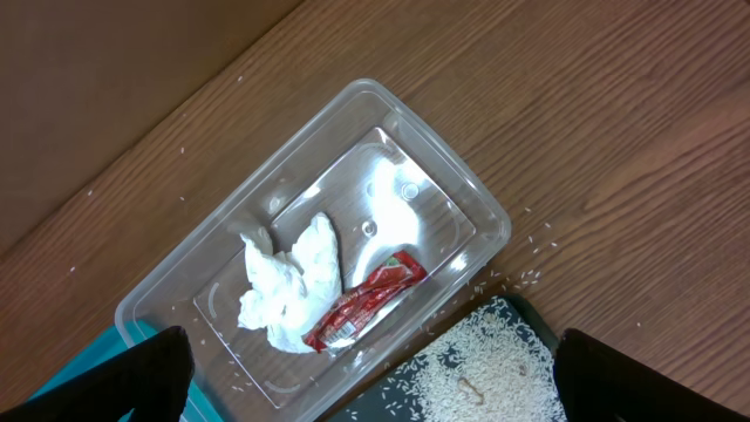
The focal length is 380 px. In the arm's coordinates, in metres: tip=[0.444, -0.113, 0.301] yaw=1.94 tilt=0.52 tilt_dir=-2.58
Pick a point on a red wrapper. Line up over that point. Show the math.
Red wrapper: at (400, 273)
Going straight down, the gripper lands at: (404, 267)
Offset right in the picture ≈ -0.005 m
Offset up in the picture ≈ -0.007 m
Picture right, in the arm's axes = (cos(yaw), sin(yaw)) = (cos(1.94), sin(1.94)) = (-0.361, 0.933)
Picture up, in the arm's axes = (-sin(yaw), cos(yaw)) = (-0.933, -0.361)
Move = offset right × picture right + offset up × picture up = -0.005 × (-0.361, 0.933) + (-0.007) × (-0.933, -0.361) = (0.008, -0.002) m
New position = tip + move = (0.444, -0.113) + (0.008, -0.002) = (0.452, -0.115) m
Length of the move = √(0.008² + (-0.002)²) = 0.008 m
Lined up to begin with (within 0.02 m)? 0.008 < 0.02, so yes
